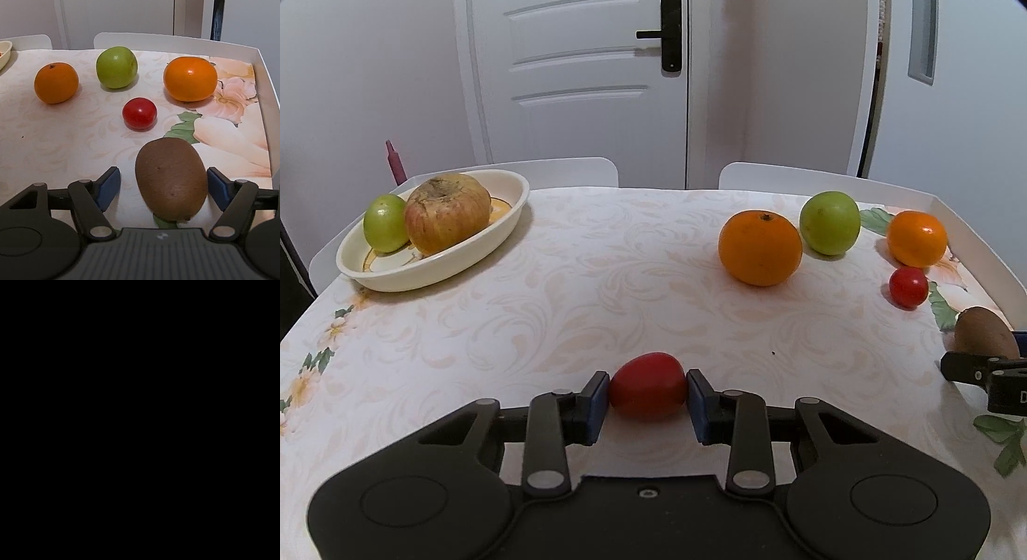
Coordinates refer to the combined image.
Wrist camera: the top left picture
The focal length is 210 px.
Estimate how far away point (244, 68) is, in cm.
29.3
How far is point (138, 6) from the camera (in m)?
1.097
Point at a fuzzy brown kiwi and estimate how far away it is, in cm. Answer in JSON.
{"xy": [171, 179], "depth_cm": 11.4}
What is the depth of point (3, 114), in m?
0.229
